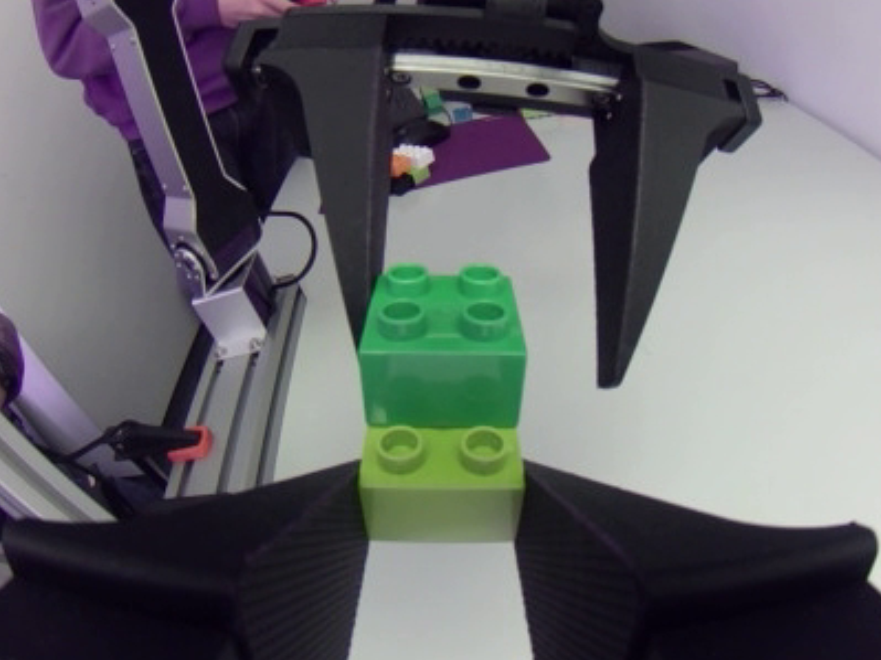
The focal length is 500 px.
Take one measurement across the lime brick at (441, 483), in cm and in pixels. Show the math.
Real size ≈ 2.4 cm
Edge pixels: (440, 541), (442, 429)
Size in pixels = √((442 − 440)² + (541 − 429)²) = 112 px
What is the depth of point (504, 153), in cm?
72.7
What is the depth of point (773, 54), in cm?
72.9
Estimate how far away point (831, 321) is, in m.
0.360
